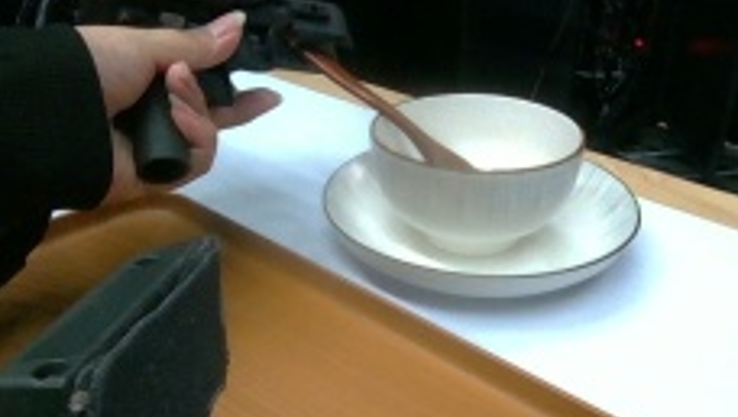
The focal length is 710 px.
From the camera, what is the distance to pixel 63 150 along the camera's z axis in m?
0.309

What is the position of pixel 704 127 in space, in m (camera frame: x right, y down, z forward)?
(0.932, -0.225, 1.897)

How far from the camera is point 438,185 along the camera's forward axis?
0.342 metres

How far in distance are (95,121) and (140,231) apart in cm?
12.1

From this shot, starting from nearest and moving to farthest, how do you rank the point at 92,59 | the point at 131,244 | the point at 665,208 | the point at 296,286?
the point at 92,59
the point at 296,286
the point at 131,244
the point at 665,208

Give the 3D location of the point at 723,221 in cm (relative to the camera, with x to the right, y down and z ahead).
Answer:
(24.8, 0.9, 47.2)

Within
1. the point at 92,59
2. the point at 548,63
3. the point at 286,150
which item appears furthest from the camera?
the point at 548,63

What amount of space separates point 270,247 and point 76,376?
1.072 feet

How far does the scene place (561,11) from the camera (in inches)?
65.14

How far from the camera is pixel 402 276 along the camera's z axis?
352 mm

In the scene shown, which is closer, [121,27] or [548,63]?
[121,27]

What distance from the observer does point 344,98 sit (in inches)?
27.35

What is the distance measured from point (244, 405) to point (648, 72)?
6.350ft

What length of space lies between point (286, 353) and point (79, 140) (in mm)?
128

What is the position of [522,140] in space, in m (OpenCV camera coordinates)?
(0.091, -0.040, 0.412)

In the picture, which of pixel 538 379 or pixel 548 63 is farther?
pixel 548 63

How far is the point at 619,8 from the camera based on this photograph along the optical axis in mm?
1915

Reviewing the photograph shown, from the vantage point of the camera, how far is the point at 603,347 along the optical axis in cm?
32.6

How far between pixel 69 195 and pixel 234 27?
119 millimetres

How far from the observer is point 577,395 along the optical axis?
29.6 cm

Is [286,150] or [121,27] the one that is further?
[286,150]

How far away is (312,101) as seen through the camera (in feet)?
2.126
